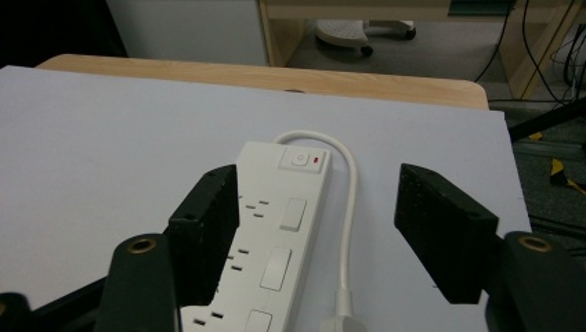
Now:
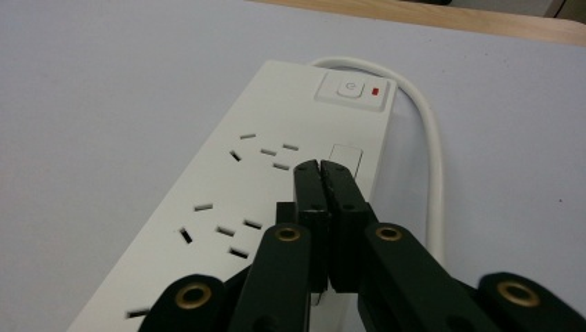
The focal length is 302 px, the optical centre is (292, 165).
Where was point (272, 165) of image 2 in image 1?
[253, 214]
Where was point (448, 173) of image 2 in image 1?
[366, 207]
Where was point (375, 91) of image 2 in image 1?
[315, 160]
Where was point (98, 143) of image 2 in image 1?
[139, 207]
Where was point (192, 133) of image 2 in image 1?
hidden
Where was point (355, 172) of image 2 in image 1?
[302, 214]
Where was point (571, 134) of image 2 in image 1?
[445, 174]
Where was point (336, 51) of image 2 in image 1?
[296, 124]
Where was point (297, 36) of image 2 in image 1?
[269, 113]
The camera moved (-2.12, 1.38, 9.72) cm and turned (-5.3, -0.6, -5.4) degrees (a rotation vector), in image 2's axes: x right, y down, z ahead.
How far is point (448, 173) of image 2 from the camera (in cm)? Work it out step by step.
Same point in image 1: (366, 207)
Lens distortion: small
Without the rotation = (366, 207) rotated by (5.3, 0.6, 5.4) degrees = (366, 186)
Parallax in x = 366 - 448 = -82 px
Pixels from centre = 366 - 292 = 74 px
Depth = (focal length * move right - pixels from centre * move ahead) / parallax = (302 * (-2.12) - 74 * 9.72) / (-82) = (-640.24 - 719.28) / (-82) = -1359.52 / (-82) = 16.6 cm
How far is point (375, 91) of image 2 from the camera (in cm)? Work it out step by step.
Same point in image 1: (315, 160)
Lens distortion: small
Without the rotation = (315, 160) rotated by (5.3, 0.6, 5.4) degrees = (320, 134)
Parallax in x = 320 - 375 = -55 px
Pixels from centre = 320 - 292 = 28 px
Depth = (focal length * move right - pixels from centre * move ahead) / parallax = (302 * (-2.12) - 28 * 9.72) / (-55) = (-640.24 - 272.16) / (-55) = -912.4 / (-55) = 16.6 cm
